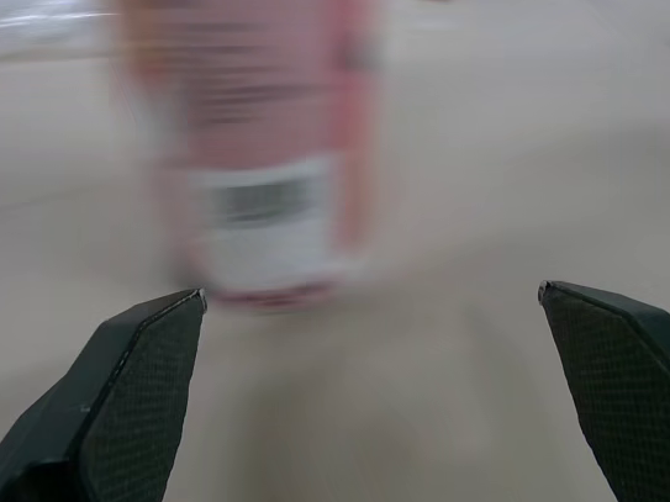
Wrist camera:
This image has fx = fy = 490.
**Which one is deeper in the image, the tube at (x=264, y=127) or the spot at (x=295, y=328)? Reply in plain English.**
Ranking the spot at (x=295, y=328) and the tube at (x=264, y=127) by depth, the farther comes out as the spot at (x=295, y=328).

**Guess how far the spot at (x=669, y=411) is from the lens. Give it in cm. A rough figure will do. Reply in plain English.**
Relative to the camera, the spot at (x=669, y=411) sits at a depth of 6 cm.

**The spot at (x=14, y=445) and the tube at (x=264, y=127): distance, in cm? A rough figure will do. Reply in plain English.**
From the spot at (x=14, y=445) to the tube at (x=264, y=127) it is 8 cm.

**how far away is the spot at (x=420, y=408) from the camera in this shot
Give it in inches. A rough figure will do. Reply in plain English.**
The spot at (x=420, y=408) sits 5 in from the camera.

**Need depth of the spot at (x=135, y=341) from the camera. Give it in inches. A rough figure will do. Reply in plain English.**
In camera coordinates, the spot at (x=135, y=341) has a depth of 3 in.

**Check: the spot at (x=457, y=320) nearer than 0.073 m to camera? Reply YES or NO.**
NO

